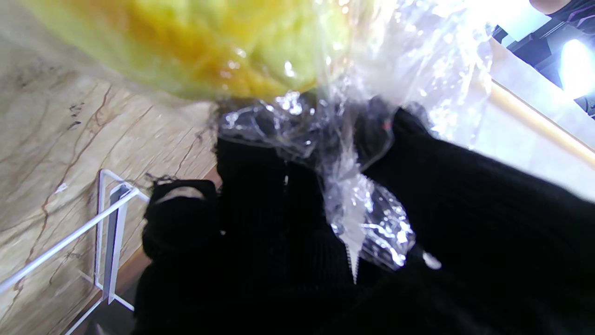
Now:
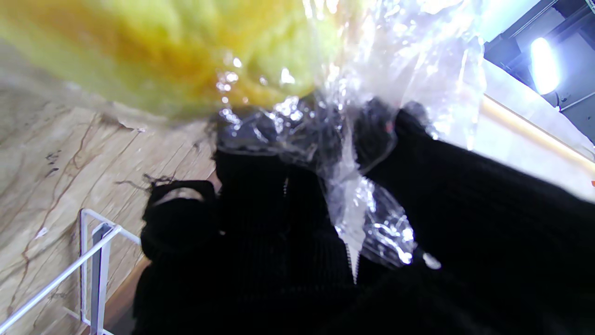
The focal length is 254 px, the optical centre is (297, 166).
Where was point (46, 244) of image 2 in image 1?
[65, 200]
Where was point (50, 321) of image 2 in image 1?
[65, 280]
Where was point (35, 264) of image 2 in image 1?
[53, 220]
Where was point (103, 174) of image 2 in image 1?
[123, 136]
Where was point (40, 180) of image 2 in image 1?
[62, 132]
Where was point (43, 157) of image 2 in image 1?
[67, 108]
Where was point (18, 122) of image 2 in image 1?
[44, 65]
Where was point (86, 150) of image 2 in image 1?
[109, 107]
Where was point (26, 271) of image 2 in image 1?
[45, 225]
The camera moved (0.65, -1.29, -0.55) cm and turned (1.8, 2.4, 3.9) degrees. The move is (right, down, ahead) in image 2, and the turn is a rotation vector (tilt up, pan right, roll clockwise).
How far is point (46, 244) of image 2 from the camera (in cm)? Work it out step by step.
Same point in image 1: (65, 200)
Lens distortion: small
Corrected for the turn = (65, 200) rotated by (-1.8, -2.4, -3.9) degrees = (47, 227)
Disparity in y = 227 - 244 = -17 px
Pixels from centre = 227 - 166 = 61 px
Depth = (focal length × move down - pixels from centre × move ahead) / disparity = (254 × (-1.29) - 61 × (-0.55)) / (-17) = (-327.66 - (-33.55)) / (-17) = -294.11 / (-17) = 17.3 cm
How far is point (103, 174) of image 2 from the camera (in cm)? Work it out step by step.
Same point in image 1: (123, 136)
Lens distortion: small
Corrected for the turn = (123, 136) rotated by (-1.8, -2.4, -3.9) degrees = (106, 156)
Disparity in y = 156 - 174 = -18 px
Pixels from centre = 156 - 166 = -10 px
Depth = (focal length × move down - pixels from centre × move ahead) / disparity = (254 × (-1.29) - (-10) × (-0.55)) / (-18) = (-327.66 - 5.5) / (-18) = -333.16 / (-18) = 18.5 cm
